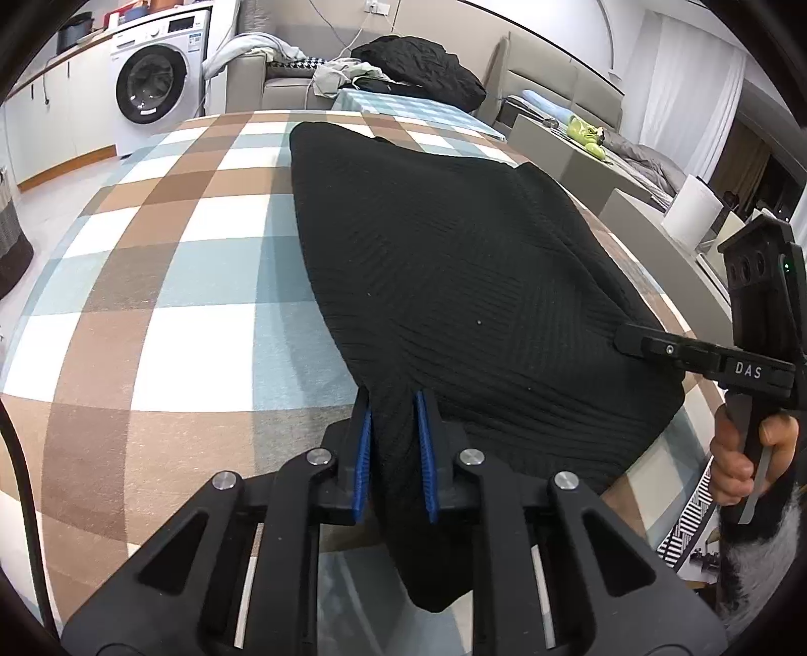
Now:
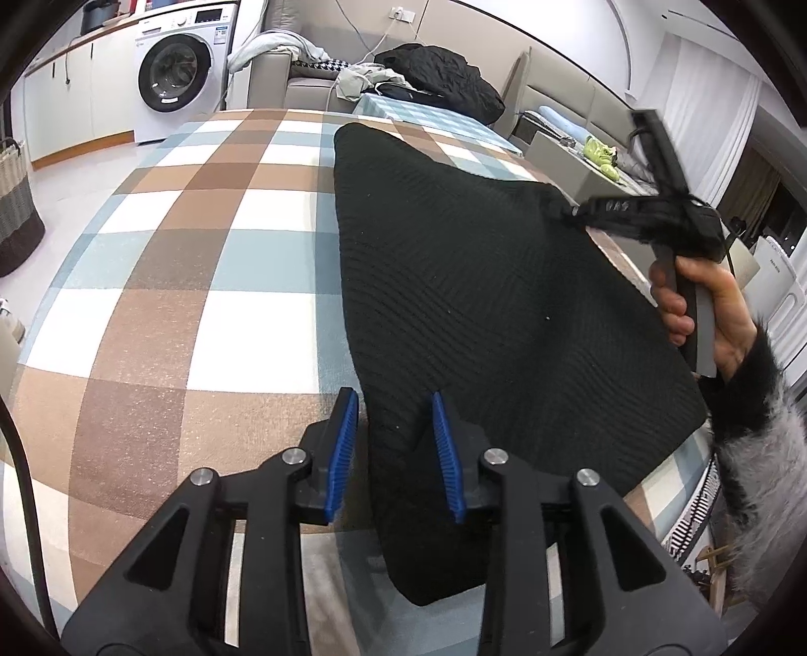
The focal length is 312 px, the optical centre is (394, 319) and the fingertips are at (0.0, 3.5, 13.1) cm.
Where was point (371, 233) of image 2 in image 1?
[327, 232]
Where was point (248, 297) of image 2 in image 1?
[191, 313]
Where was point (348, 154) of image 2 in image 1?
[303, 151]
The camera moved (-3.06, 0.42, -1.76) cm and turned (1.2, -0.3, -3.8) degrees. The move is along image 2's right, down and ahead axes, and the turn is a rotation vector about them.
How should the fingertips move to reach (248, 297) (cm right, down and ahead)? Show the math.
Match in image 1: (191, 313)
Lens distortion: too large to triangulate
Depth by eye ~ 17.2 cm
Right of the camera ~ -8.8 cm
Down from the camera ~ -1.3 cm
Offset = (right, down, depth) - fingertips = (-8.8, -1.3, 17.2) - (0.0, 3.5, 13.1) = (-8.8, -4.8, 4.1) cm
Would the fingertips close on that exact spot? no
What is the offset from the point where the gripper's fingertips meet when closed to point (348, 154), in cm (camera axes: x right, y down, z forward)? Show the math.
Match in image 1: (303, 151)
Lens distortion: too large to triangulate
Depth by eye ~ 27.8 cm
Right of the camera ~ -4.6 cm
Down from the camera ~ -16.5 cm
Offset = (right, down, depth) - fingertips = (-4.6, -16.5, 27.8) - (0.0, 3.5, 13.1) = (-4.6, -20.0, 14.7) cm
Would the fingertips close on that exact spot? no
